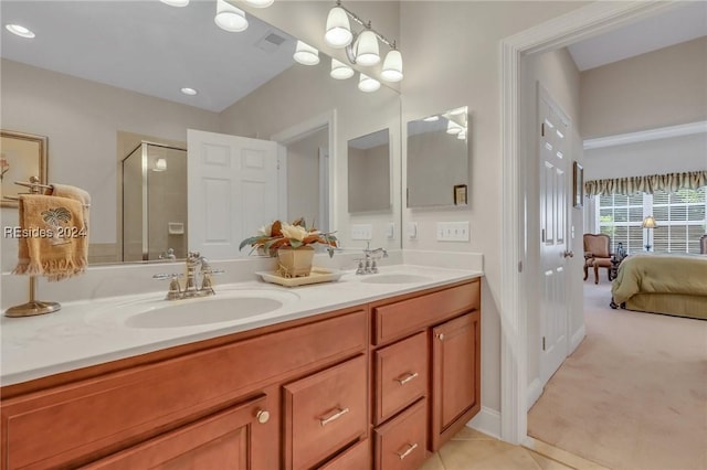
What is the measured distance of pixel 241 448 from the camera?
0.81 metres

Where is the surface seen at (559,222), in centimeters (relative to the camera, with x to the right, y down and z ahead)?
(158, -10, 256)

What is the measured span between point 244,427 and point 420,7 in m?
2.38

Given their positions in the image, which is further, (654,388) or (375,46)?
(654,388)

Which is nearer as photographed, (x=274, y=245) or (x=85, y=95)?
(x=85, y=95)

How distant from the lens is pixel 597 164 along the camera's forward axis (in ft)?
23.2

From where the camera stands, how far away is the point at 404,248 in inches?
85.5

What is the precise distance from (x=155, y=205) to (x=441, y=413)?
1.45m

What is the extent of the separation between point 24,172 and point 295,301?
34.2 inches

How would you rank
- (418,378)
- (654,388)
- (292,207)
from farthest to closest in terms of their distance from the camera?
(654,388) → (292,207) → (418,378)

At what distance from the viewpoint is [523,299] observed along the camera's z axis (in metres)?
1.70

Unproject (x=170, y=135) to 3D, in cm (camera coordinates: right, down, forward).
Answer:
(-70, -39, 129)

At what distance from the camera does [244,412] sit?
2.66 feet

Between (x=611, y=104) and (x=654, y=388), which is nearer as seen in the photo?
(x=654, y=388)

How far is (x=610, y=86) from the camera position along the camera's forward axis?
322cm

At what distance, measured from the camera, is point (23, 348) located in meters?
0.64

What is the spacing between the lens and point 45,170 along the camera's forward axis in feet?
3.29

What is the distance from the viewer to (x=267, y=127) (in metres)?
1.61

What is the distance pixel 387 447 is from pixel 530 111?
1998mm

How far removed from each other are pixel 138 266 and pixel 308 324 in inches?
26.8

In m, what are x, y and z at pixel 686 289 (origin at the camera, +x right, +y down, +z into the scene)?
(3.94, 0.65, 3.95)

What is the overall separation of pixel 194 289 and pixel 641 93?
4043 millimetres

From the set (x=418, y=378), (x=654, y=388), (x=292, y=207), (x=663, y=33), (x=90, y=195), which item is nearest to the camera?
(x=90, y=195)
